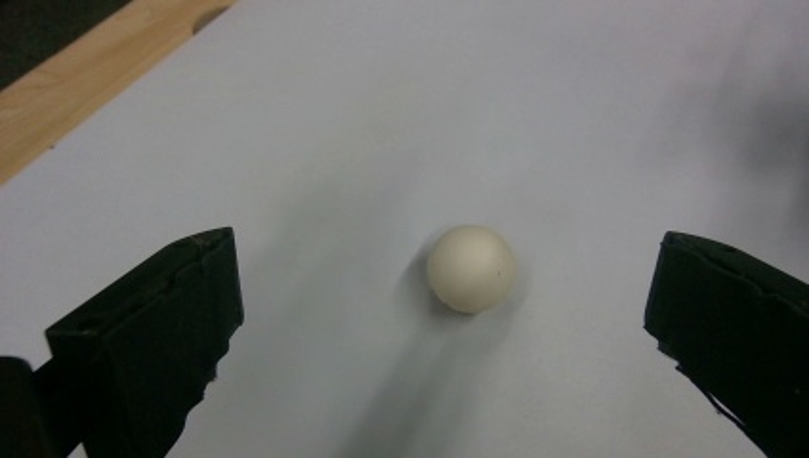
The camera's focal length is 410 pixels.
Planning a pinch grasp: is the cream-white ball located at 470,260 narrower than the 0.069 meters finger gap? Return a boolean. true
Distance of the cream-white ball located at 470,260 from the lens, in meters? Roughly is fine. 0.17
